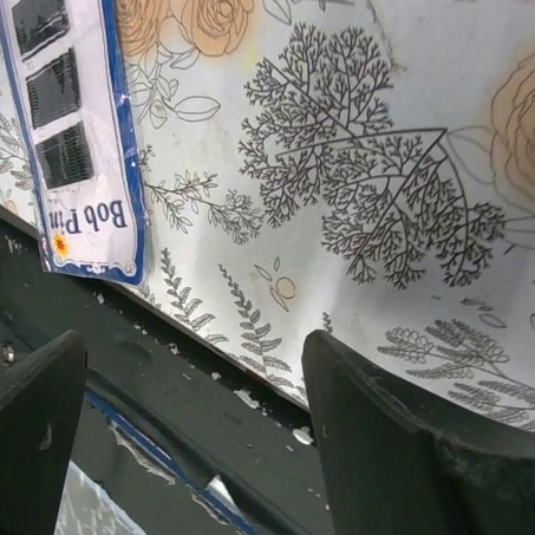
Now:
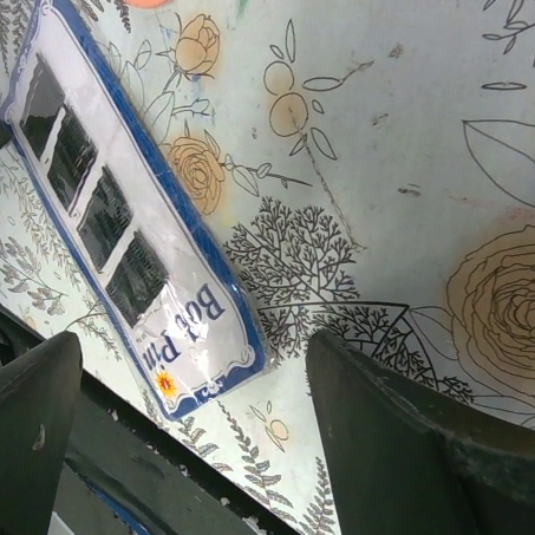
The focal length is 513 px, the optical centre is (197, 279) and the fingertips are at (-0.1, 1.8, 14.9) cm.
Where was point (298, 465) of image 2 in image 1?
[302, 325]
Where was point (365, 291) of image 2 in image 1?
[400, 118]
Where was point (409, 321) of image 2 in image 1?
[445, 147]
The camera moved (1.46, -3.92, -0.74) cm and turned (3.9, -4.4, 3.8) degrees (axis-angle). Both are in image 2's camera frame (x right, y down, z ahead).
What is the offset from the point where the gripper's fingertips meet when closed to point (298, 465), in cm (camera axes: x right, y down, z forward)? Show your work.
In image 1: (302, 325)
Lens distortion: small
Without the rotation = (302, 325) rotated by (-3.9, 4.4, -3.8) degrees = (349, 353)
Disparity in y = 353 - 465 = -112 px
Pixels from centre = 353 - 279 = 74 px
Depth = (focal length * move down - pixels from centre * move ahead) / disparity = (513 * (-3.92) - 74 * (-0.74)) / (-112) = (-2010.96 - (-54.76)) / (-112) = -1956.2 / (-112) = 17.5 cm
Right of the camera = (x - centre x) * depth / focal length = (298 - 197) * 17.5 / 513 = 3.4 cm
Down from the camera = (y - centre y) * depth / focal length = (465 - 279) * 17.5 / 513 = 6.3 cm
Offset = (right, down, depth) - fingertips = (3.4, 6.3, 17.5) - (-0.1, 1.8, 14.9) = (3.5, 4.5, 2.6) cm
Between the fingers? no
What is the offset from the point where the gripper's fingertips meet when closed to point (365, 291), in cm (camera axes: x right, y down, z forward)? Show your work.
In image 1: (400, 118)
Lens distortion: small
Without the rotation = (400, 118) rotated by (-3.9, 4.4, -3.8) degrees = (432, 137)
Disparity in y = 137 - 291 = -154 px
Pixels from centre = 137 - 279 = -142 px
Depth = (focal length * move down - pixels from centre * move ahead) / disparity = (513 * (-3.92) - (-142) * (-0.74)) / (-154) = (-2010.96 - 105.08) / (-154) = -2116.04 / (-154) = 13.7 cm
Right of the camera = (x - centre x) * depth / focal length = (365 - 197) * 13.7 / 513 = 4.5 cm
Down from the camera = (y - centre y) * depth / focal length = (291 - 279) * 13.7 / 513 = 0.3 cm
Offset = (right, down, depth) - fingertips = (4.5, 0.3, 13.7) - (-0.1, 1.8, 14.9) = (4.6, -1.5, -1.2) cm
Between the fingers? maybe
